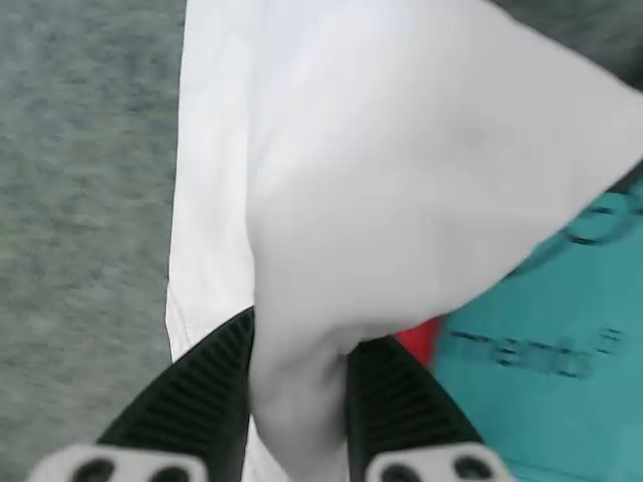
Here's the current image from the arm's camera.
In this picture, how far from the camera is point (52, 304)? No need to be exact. 24 centimetres
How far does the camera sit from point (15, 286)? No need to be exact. 24 centimetres
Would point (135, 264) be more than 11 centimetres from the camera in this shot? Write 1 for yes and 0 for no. 1
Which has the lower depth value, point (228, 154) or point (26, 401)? Point (228, 154)
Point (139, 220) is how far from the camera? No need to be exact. 23 centimetres
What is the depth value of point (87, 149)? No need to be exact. 22 centimetres
